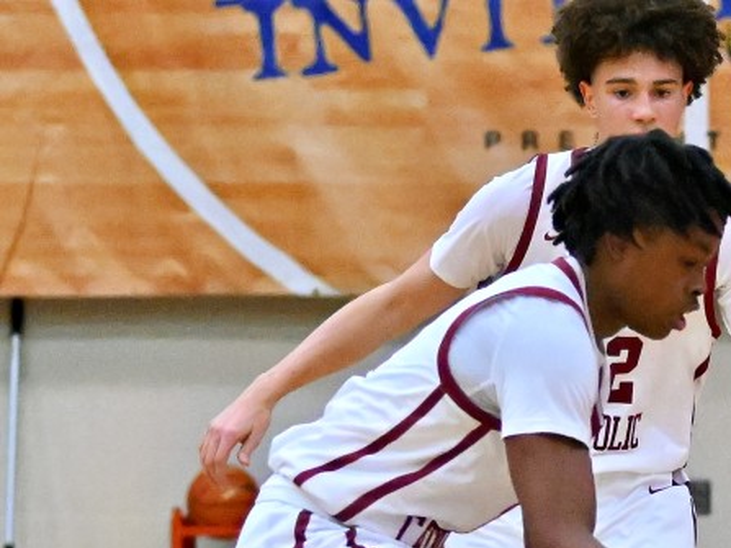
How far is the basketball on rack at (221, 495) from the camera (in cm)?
1998.3
